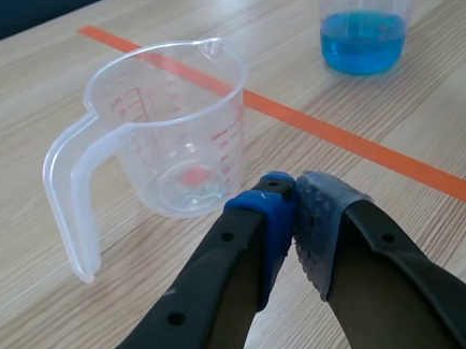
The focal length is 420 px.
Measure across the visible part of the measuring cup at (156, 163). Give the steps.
Real size ≈ 10.6 cm
Opposite edges: (101, 69), (187, 216)
Size in pixels = √((187 - 101)² + (216 - 69)²) = 170 px
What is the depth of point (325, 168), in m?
0.308
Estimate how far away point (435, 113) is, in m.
0.346
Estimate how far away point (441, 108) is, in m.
0.350
